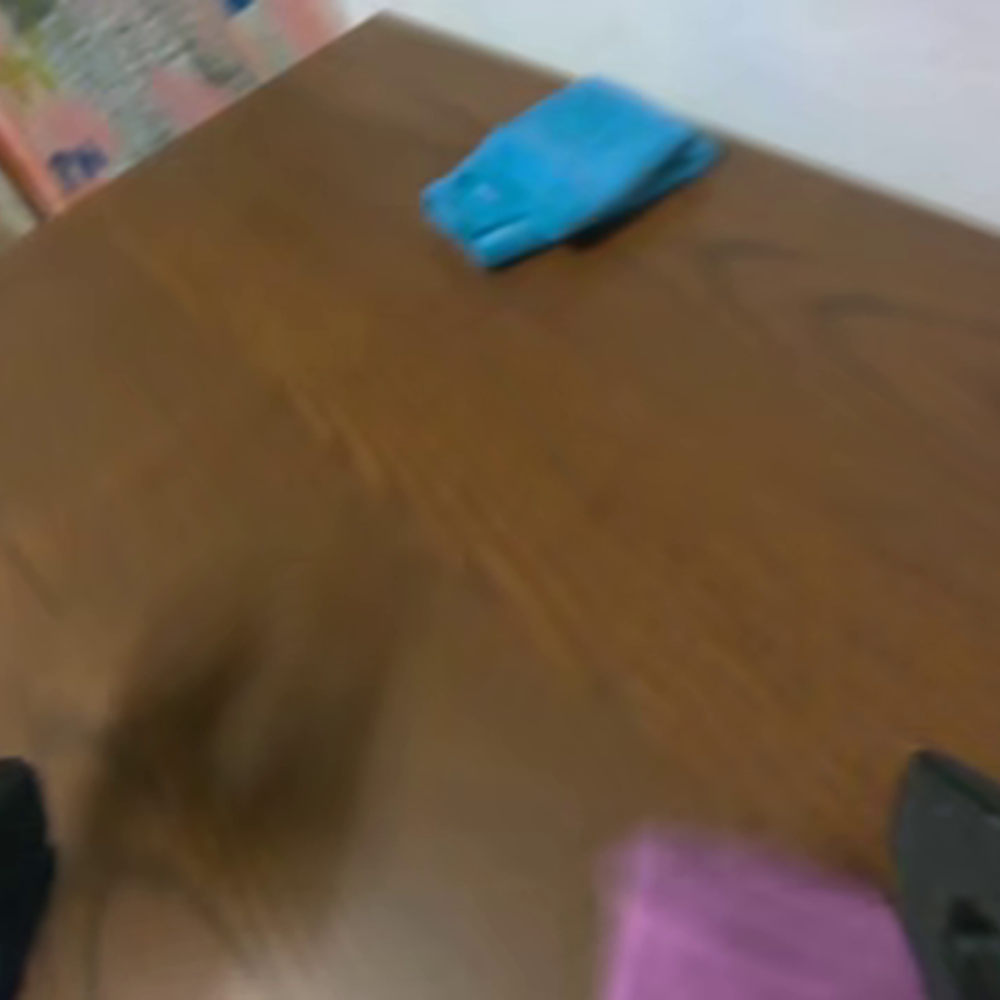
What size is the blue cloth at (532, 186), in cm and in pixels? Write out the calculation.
Physical span: about 16.3 cm
Opposite edges: (446, 234), (665, 112)
Span in the image = sqrt((665 - 446)^2 + (234 - 112)^2) = 251 px
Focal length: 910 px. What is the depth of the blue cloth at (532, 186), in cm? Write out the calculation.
Depth = focal length * physical span / span in the image = 910 * 16.3 / 251 = 59.1 cm
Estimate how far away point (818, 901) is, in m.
0.328
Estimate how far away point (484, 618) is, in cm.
44.1
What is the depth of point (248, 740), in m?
0.435
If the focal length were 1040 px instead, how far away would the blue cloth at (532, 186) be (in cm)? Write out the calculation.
Depth = focal length * physical span / span in the image = 1040 * 16.3 / 251 = 67.5 cm
